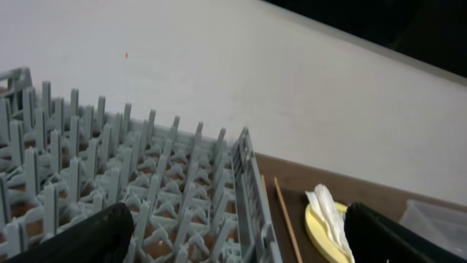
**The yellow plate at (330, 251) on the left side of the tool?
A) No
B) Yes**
A)

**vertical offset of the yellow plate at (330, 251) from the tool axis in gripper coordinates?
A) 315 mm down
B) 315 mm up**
A)

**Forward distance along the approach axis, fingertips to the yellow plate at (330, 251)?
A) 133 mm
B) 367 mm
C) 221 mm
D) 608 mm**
C)

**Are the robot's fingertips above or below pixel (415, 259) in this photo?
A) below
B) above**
B)

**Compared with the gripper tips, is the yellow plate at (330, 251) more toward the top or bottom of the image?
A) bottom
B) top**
A)

